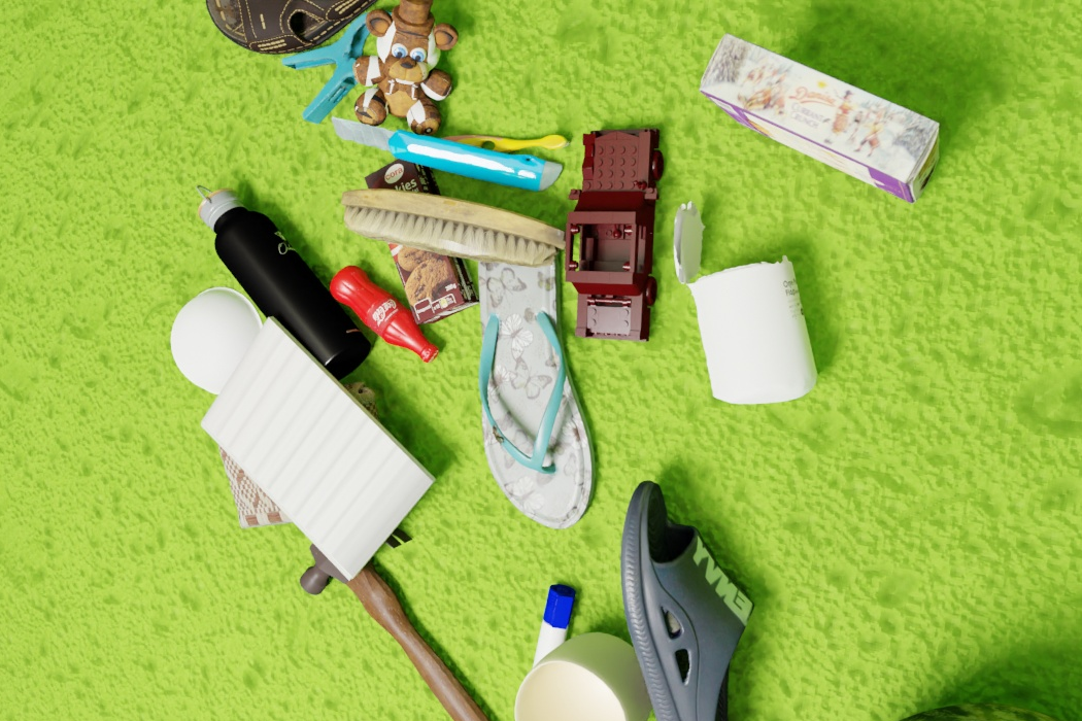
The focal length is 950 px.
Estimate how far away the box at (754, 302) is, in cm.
71.1
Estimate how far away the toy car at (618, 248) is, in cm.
75.5
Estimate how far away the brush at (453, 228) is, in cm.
78.4
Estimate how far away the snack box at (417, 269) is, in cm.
84.3
